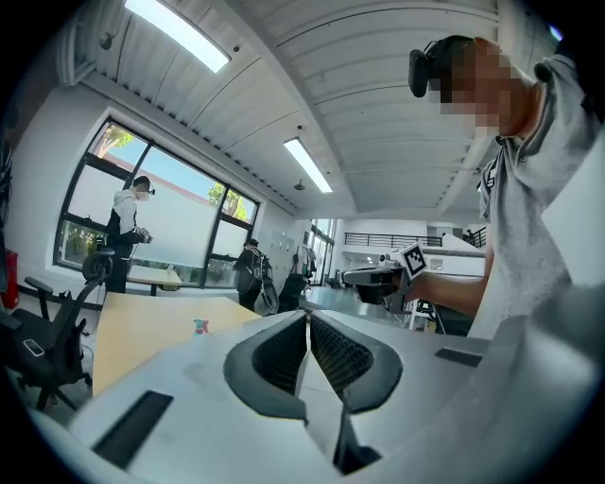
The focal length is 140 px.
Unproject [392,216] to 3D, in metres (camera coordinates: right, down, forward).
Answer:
(1.999, -0.591, 2.986)

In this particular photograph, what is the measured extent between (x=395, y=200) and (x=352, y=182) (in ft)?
3.667

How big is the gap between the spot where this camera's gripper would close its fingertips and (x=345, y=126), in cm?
199.3

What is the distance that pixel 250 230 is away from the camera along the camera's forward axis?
335.2 centimetres

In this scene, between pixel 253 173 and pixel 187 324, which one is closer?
pixel 187 324

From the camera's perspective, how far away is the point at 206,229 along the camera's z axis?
2.466 metres

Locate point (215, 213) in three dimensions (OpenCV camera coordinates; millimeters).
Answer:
(-1845, -576, 2583)

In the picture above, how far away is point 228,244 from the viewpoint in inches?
113.56

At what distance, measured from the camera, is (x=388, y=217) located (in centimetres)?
305.5

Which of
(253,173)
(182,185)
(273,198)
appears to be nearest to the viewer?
(182,185)

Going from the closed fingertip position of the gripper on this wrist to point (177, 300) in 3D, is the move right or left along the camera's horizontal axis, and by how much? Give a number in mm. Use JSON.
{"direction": "left", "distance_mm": 962}

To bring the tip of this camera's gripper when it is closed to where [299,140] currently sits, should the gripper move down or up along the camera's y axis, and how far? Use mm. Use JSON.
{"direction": "up", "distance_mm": 1177}

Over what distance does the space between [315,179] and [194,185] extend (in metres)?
2.214

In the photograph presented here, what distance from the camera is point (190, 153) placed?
1.709 meters

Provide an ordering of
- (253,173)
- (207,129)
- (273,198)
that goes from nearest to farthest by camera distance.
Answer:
(207,129)
(253,173)
(273,198)

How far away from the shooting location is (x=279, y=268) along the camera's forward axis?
329.7 cm

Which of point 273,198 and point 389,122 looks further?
point 273,198

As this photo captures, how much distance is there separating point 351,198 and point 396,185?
91.5 centimetres

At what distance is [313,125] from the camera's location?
51.25 inches

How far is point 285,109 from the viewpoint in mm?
1294

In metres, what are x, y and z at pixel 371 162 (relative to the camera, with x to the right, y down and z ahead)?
(0.997, -1.207, 1.895)

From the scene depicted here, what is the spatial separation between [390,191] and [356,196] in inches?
28.32

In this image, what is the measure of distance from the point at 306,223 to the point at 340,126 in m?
3.520

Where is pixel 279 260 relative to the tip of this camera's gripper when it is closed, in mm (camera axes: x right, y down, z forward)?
(-637, 392, 3191)

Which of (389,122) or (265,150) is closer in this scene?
(389,122)

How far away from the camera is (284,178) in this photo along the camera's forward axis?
109.54 inches

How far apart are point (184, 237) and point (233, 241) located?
1.046m
